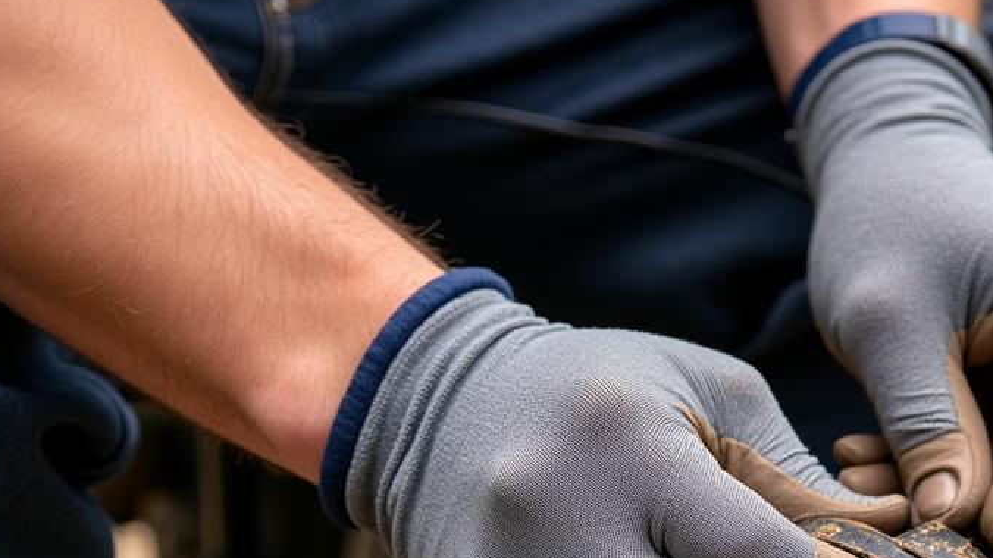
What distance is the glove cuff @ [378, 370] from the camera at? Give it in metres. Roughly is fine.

0.93 m

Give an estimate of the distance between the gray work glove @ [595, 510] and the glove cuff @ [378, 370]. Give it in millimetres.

91 mm

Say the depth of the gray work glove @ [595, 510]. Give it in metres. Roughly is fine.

0.89 m

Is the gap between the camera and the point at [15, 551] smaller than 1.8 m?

yes

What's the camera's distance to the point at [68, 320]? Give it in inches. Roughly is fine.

39 in

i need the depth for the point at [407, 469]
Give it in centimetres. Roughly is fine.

92 cm

